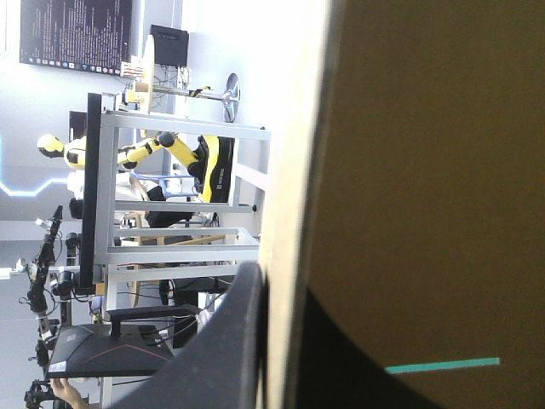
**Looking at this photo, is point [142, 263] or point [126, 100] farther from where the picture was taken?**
Point [126, 100]

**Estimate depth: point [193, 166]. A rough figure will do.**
3.7 m

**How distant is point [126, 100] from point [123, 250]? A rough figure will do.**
2.1 m

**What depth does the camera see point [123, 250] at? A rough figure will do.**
1.8 m

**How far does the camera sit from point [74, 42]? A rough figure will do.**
5.3 m

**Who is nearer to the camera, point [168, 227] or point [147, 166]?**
Point [168, 227]

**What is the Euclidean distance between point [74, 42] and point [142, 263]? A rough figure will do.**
4.3 m

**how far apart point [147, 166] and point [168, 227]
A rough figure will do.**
1.5 m

